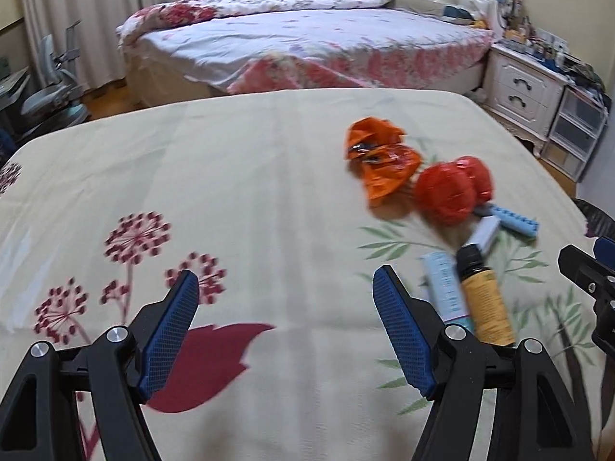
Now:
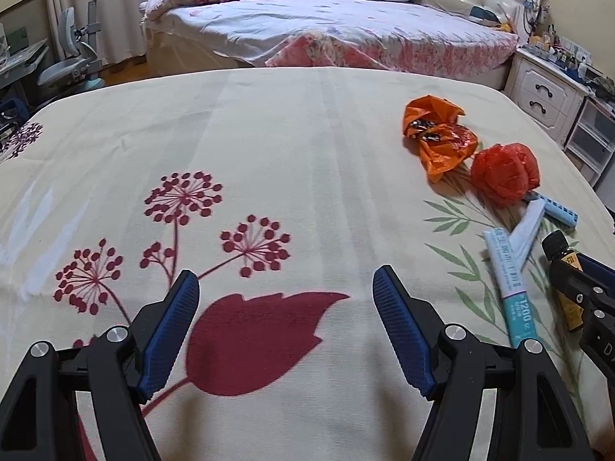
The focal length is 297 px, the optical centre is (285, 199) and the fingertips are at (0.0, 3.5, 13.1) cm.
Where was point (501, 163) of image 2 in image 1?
[441, 183]
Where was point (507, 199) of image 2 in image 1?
[450, 218]
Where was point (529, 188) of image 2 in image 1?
[478, 203]
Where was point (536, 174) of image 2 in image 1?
[488, 187]
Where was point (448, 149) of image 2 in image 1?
[388, 171]
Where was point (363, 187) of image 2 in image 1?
[299, 218]
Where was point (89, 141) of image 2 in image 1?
[59, 184]
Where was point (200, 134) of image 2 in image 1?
[154, 173]
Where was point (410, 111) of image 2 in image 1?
[352, 134]
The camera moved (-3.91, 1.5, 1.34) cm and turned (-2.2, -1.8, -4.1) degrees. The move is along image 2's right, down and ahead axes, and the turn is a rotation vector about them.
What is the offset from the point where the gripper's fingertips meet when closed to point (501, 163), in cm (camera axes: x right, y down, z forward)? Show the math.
Same point in image 1: (441, 183)
Lens distortion: too large to triangulate
Depth: about 17.0 cm
Right of the camera: about 15.5 cm
Down from the camera: about -2.5 cm
Offset = (right, down, depth) - fingertips = (15.5, -2.5, 17.0) - (0.0, 3.5, 13.1) = (15.5, -6.0, 3.9) cm
Is that point where the fingertips would close? no
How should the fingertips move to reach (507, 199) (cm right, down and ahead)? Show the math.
Same point in image 1: (450, 218)
Lens distortion: too large to triangulate
Depth: about 17.2 cm
Right of the camera: about 16.2 cm
Down from the camera: about 0.0 cm
Offset = (right, down, depth) - fingertips = (16.2, 0.0, 17.2) - (0.0, 3.5, 13.1) = (16.2, -3.5, 4.1) cm
Is that point where the fingertips would close? no
